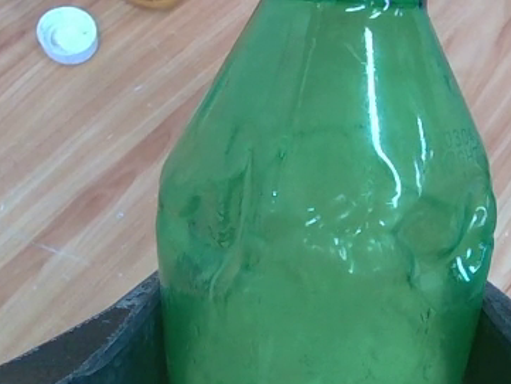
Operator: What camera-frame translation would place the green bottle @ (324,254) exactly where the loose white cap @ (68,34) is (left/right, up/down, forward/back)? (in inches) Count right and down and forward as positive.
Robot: (-5.5, -3.9, 9.4)
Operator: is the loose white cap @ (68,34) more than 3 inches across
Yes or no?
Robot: no
